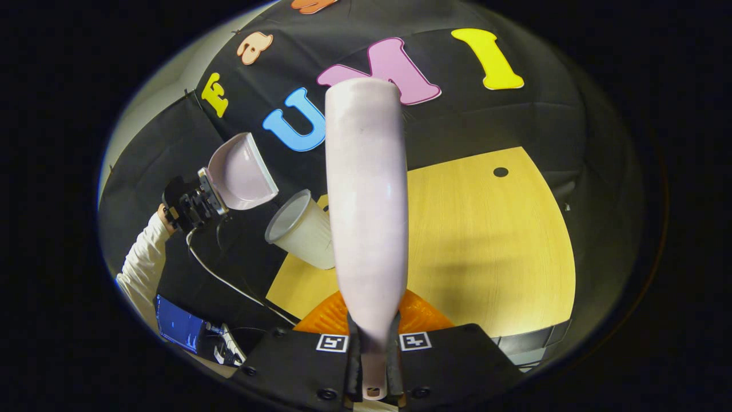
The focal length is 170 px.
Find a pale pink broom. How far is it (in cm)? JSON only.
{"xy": [369, 200], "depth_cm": 7.7}
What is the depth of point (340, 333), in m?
0.073
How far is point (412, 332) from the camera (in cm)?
7.1
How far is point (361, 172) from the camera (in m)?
0.075
